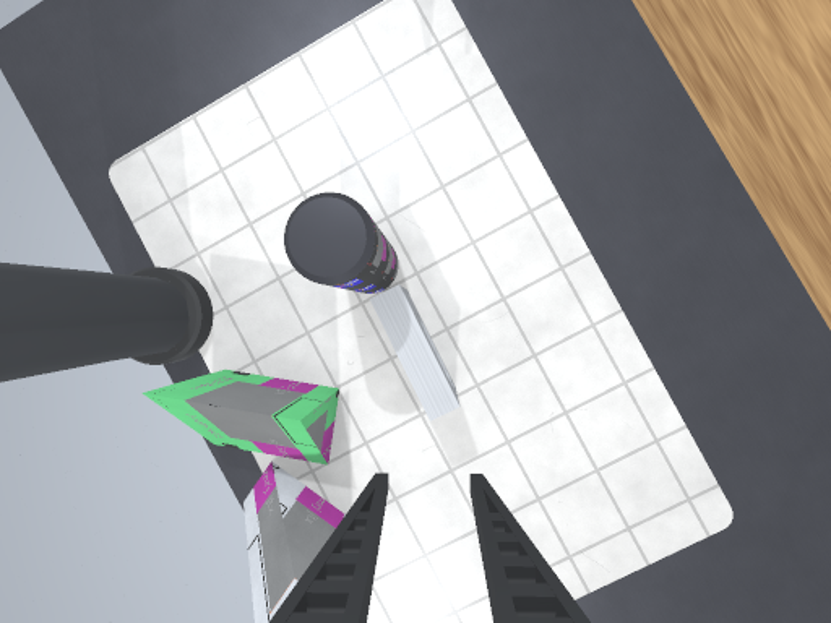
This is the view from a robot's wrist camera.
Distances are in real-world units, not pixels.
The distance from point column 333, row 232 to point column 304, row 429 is 14.1 centimeters.
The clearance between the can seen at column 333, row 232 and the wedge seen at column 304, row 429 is 9.2 centimeters.
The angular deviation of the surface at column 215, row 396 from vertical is 1°.
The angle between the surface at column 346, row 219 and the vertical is 90°.
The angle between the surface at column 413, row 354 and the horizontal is 0°.
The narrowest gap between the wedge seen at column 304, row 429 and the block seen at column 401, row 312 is 7.3 centimeters.
